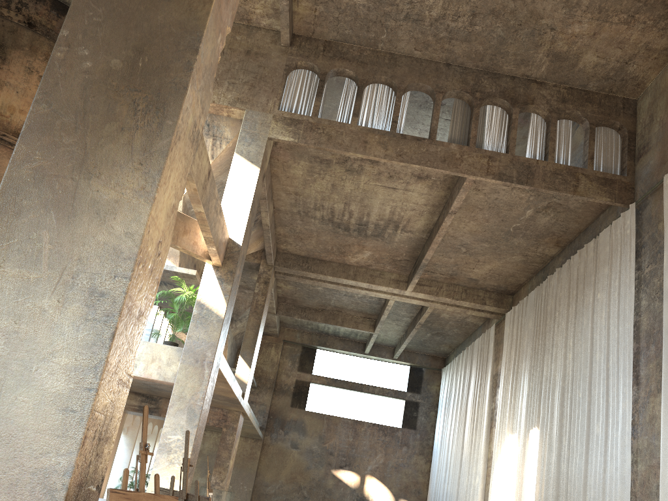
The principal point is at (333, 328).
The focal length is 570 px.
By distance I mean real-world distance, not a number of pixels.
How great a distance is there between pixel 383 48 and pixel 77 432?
12.0 metres

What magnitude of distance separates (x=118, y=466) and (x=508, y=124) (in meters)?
17.3

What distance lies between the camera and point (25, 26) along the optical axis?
620 centimetres

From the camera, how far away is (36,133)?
13.9 feet

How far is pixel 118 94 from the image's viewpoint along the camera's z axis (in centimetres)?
436

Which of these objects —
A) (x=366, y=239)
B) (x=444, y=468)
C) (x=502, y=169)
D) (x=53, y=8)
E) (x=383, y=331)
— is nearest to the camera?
(x=53, y=8)

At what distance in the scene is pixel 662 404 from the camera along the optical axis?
9703 mm

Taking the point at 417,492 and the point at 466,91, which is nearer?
the point at 466,91

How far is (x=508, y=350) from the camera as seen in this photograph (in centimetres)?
1828

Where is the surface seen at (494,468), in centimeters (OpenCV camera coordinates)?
(490, 427, 1749)

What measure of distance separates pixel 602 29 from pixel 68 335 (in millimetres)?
12097

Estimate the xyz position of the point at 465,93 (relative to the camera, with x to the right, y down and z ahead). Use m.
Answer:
(2.95, -5.26, 12.87)

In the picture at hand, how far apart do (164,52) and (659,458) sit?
9754mm

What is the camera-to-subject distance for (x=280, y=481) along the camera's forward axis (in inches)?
1040

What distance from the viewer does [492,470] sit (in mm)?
17708

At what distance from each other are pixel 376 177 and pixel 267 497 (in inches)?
676

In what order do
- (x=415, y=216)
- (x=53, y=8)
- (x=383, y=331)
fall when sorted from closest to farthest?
1. (x=53, y=8)
2. (x=415, y=216)
3. (x=383, y=331)

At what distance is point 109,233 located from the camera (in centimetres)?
404

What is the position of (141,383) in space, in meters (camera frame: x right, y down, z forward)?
(-5.26, 1.53, 15.70)

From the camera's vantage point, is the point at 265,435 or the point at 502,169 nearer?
the point at 502,169

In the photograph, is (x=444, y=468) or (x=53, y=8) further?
(x=444, y=468)

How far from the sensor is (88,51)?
445cm

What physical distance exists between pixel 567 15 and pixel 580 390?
778 centimetres
